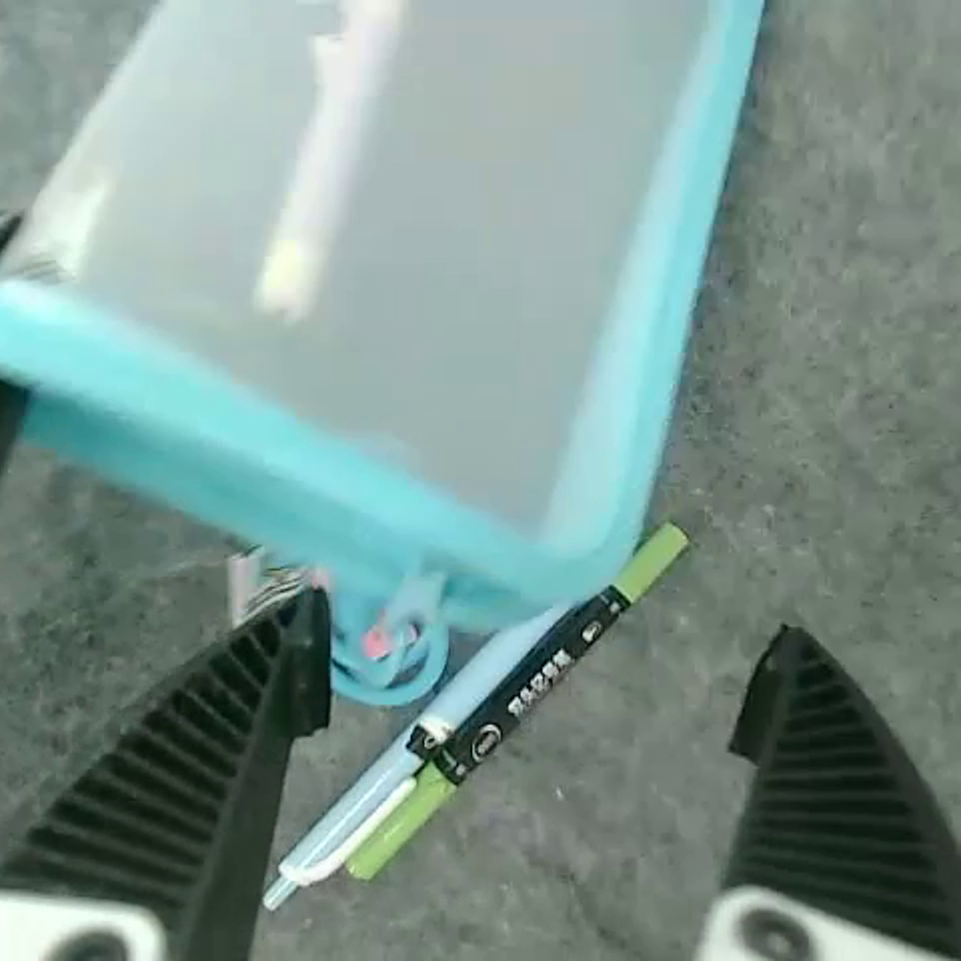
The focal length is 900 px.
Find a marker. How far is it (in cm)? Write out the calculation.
Position in the image: (475, 741)
Edge pixels: (349, 869), (679, 528)
Apparent size = sqrt((679 - 349)**2 + (869 - 528)**2) = 475 px
True size ~ 14.1 cm
Distance = focal length * true size / apparent size = 900 * 14.1 / 475 = 26.7 cm
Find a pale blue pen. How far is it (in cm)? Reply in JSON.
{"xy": [381, 789], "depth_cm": 26.8}
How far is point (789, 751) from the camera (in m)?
0.097
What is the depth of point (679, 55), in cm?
21.8
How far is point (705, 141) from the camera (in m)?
0.209
